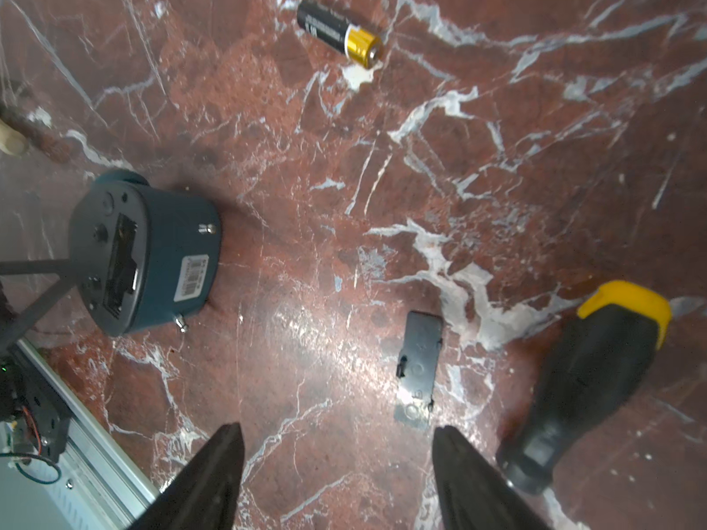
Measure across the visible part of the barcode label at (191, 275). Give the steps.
True span ≈ 2.9 cm
Edges: (186, 299), (196, 255)
Span in pixels = sqrt((196 - 186)^2 + (299 - 255)^2) = 45 px
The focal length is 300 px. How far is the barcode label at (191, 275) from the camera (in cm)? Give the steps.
Distance = focal length * true span / span in pixels = 300 * 2.9 / 45 = 19.3 cm
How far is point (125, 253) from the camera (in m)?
0.17
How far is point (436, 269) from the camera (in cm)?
14.9
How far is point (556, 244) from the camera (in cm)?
12.8
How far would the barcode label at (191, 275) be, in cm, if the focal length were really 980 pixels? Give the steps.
Distance = focal length * true span / span in pixels = 980 * 2.9 / 45 = 63.2 cm
